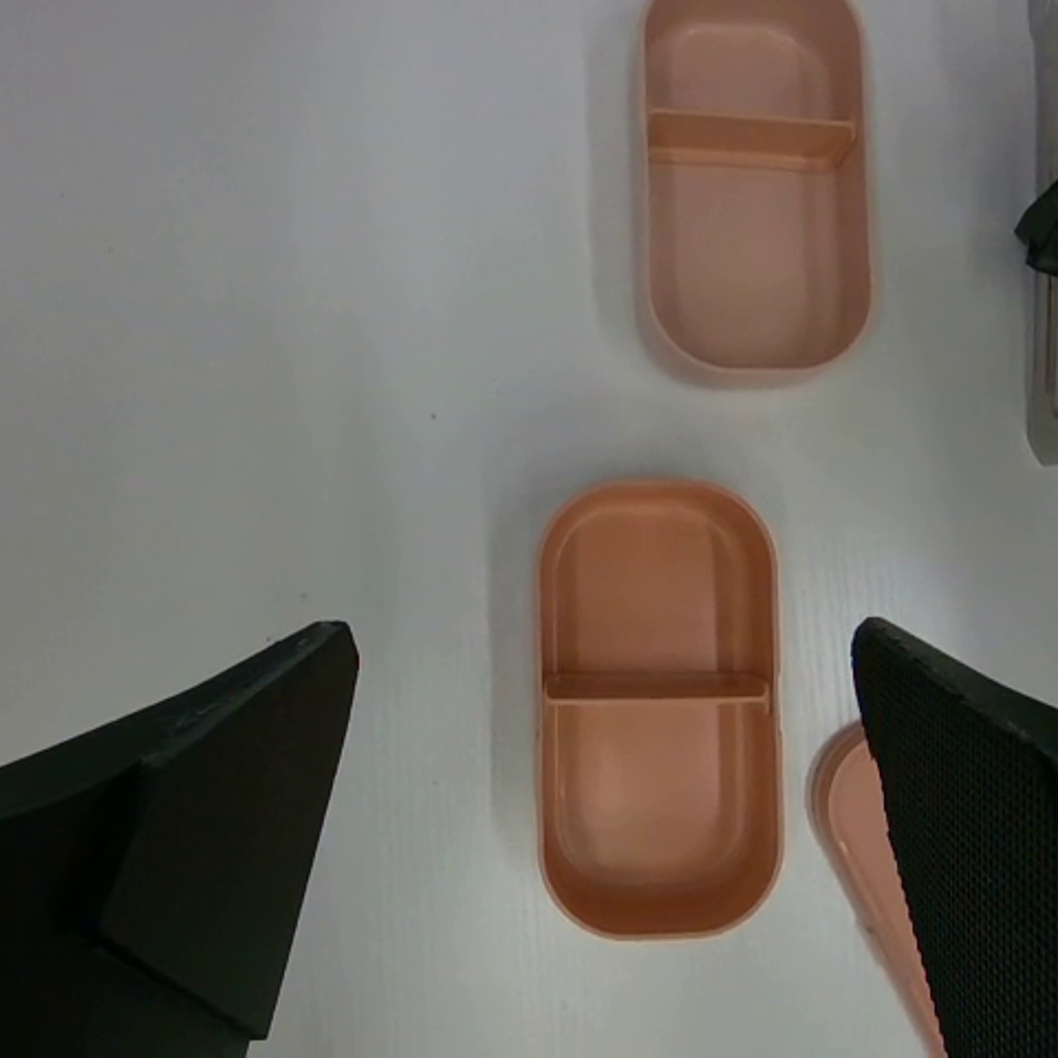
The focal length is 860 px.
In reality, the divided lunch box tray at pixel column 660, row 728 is 102 millimetres wide.
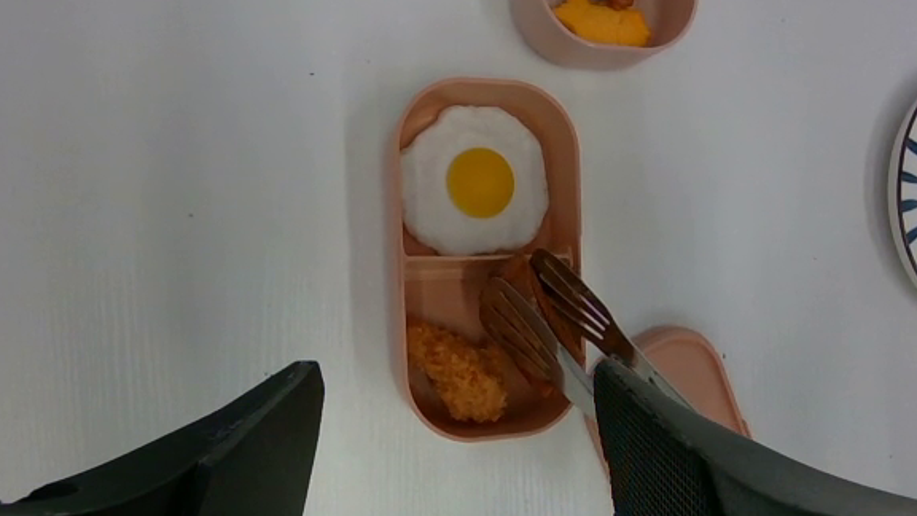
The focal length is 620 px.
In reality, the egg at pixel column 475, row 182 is 84 millimetres wide.
